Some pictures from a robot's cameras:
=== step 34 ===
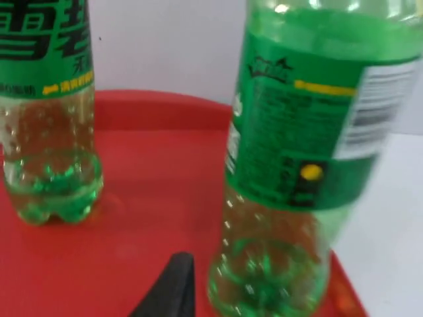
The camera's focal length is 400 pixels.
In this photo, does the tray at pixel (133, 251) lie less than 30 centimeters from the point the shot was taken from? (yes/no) yes
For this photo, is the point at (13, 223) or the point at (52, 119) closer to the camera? point at (52, 119)
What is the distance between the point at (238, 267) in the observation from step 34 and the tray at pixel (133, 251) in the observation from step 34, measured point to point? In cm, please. 8.8
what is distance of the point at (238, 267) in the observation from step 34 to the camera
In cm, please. 19.7
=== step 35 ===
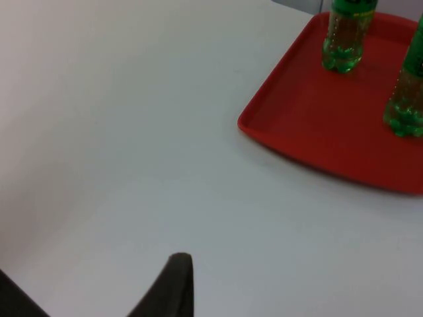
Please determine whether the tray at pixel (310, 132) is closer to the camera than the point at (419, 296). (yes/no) no
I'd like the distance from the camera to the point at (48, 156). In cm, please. 53.4
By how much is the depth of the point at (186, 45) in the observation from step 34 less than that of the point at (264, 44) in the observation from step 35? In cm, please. 33.1
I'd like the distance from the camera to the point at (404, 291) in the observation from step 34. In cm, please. 25.6
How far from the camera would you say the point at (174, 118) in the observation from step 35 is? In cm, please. 57.9
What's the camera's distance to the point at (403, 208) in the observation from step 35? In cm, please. 46.7
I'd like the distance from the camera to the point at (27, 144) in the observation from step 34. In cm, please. 23.3
